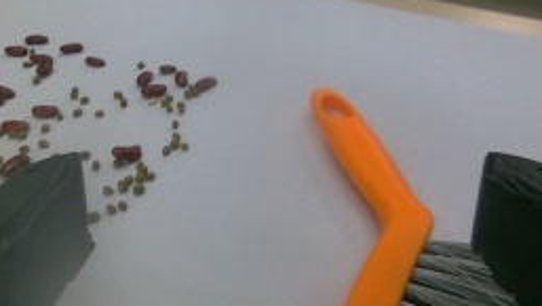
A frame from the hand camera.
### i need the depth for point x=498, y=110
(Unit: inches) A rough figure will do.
It's about 11 inches away.

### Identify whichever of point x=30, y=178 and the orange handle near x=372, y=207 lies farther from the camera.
Probably the orange handle near x=372, y=207.

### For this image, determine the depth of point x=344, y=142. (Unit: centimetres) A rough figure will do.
23 centimetres, roughly.

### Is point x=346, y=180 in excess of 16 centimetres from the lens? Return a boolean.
True

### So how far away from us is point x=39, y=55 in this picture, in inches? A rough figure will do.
Approximately 12 inches.

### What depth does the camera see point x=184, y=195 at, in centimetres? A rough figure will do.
The camera is 21 centimetres from point x=184, y=195.

